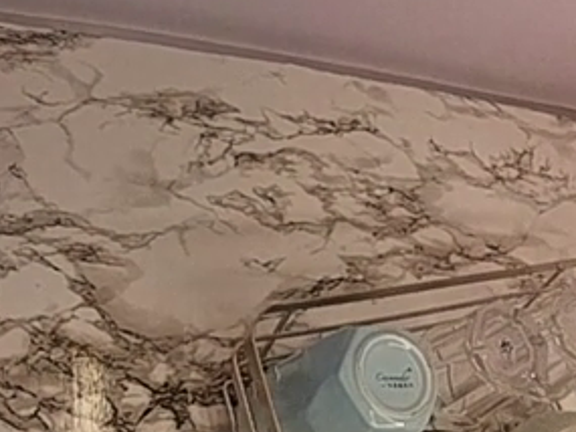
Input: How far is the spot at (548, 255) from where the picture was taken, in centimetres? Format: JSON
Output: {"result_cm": 65.2}
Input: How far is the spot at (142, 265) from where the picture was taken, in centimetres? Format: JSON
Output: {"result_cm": 46.9}
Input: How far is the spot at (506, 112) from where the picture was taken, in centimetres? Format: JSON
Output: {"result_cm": 75.2}
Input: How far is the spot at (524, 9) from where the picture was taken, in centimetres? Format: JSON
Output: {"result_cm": 66.0}
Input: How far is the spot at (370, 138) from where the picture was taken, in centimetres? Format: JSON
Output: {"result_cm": 63.2}
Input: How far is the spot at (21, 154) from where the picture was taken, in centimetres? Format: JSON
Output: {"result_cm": 47.2}
